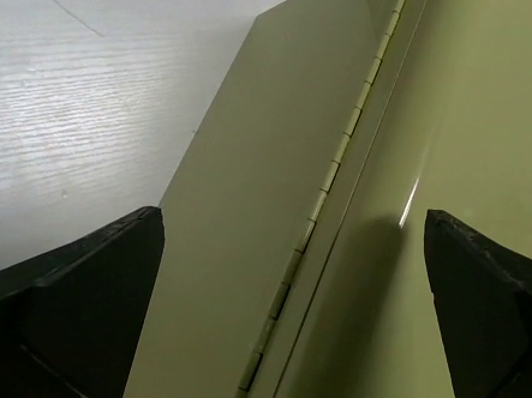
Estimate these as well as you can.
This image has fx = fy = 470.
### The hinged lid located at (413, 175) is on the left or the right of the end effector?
Right

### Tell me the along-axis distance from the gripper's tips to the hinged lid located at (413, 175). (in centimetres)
Roughly 1.8 cm

